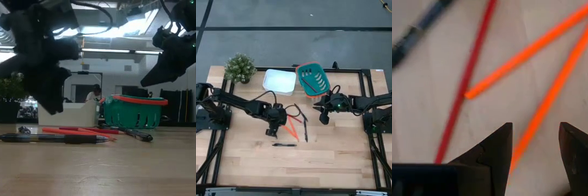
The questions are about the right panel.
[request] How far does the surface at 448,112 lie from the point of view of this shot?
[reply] 17 cm
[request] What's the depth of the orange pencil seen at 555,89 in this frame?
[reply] 14 cm
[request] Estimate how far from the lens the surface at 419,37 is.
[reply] 18 cm
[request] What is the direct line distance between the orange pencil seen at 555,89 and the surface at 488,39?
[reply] 7 cm
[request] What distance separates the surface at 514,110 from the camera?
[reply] 15 cm
